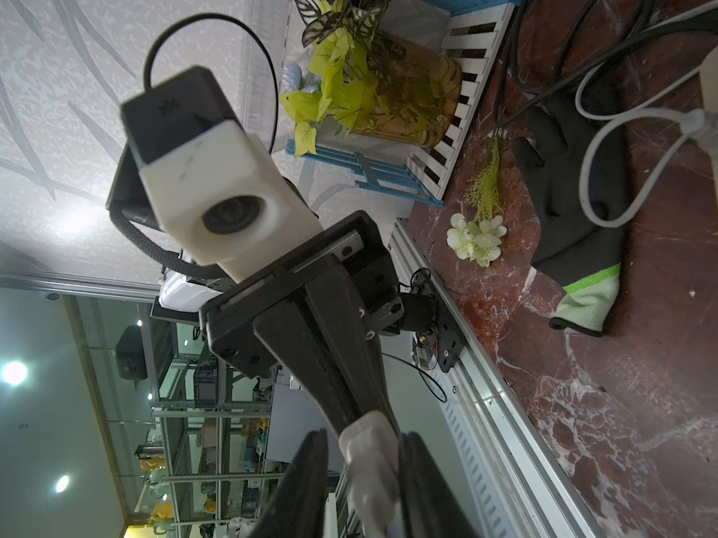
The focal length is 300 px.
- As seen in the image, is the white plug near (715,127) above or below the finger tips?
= above
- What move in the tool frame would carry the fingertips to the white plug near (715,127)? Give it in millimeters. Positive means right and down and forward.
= (+184, -80, +111)
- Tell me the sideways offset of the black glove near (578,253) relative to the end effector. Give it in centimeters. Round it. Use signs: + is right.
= +20
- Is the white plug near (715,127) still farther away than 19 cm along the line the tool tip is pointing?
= no
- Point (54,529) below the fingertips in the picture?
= yes
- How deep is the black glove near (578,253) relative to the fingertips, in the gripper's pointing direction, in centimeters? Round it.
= 20
